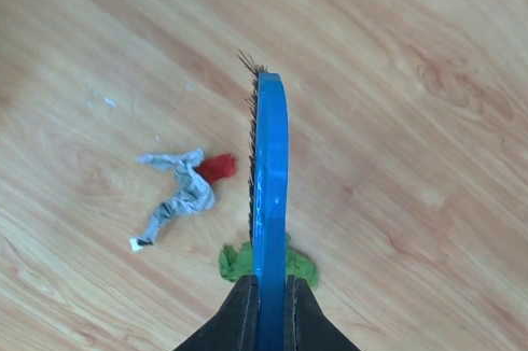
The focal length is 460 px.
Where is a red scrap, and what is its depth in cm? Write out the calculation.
Location: (214, 169)
Edge pixels: (201, 175), (235, 160)
Size in pixels = √((235 − 201)² + (175 − 160)²) = 37 px
True size ≈ 2.6 cm
Distance = focal length × true size ÷ size in pixels = 460 × 2.6 ÷ 37 = 32.3 cm
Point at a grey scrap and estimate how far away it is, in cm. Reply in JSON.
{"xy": [192, 199], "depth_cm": 32.7}
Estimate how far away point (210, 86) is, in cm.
31.4
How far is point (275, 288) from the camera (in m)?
0.12
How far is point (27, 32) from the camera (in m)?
0.29
